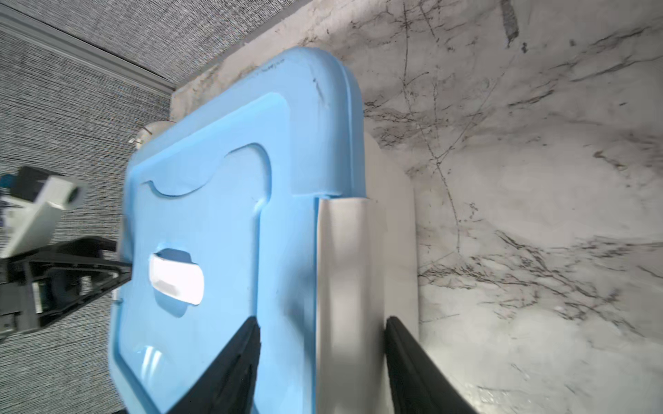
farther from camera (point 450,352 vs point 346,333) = point 450,352
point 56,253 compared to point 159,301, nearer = point 159,301
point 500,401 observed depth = 196 mm
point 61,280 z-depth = 236 mm
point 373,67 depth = 297 mm
